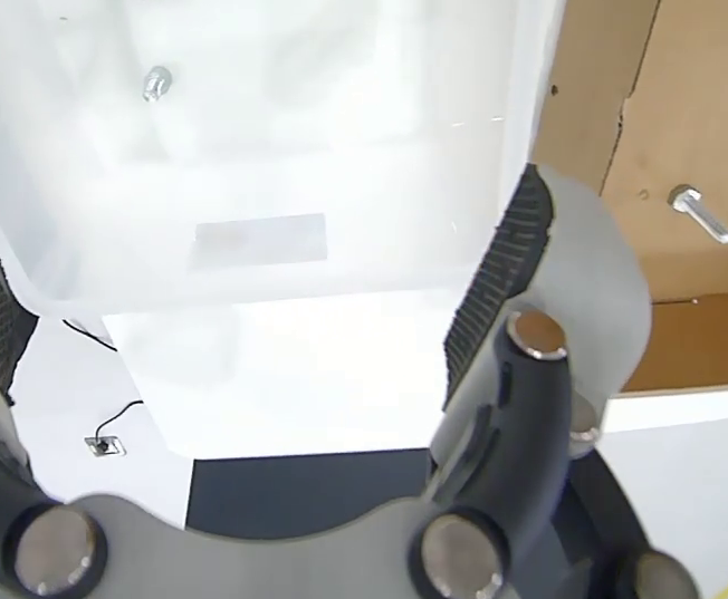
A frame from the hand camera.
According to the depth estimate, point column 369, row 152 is 28cm from the camera.
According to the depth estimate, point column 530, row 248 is 10cm from the camera.
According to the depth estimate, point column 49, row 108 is 24cm from the camera.
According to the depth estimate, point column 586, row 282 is 10cm from the camera.
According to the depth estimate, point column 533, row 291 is 9cm from the camera.
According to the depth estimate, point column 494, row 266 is 11cm from the camera.
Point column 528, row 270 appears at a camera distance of 10cm.
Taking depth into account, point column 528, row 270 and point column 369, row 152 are 20cm apart.
